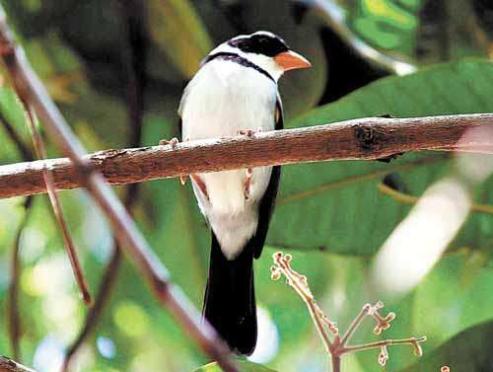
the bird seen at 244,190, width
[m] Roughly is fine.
0.04 metres
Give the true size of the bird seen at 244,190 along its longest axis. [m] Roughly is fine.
0.15 metres
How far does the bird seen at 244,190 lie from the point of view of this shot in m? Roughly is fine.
0.65 metres
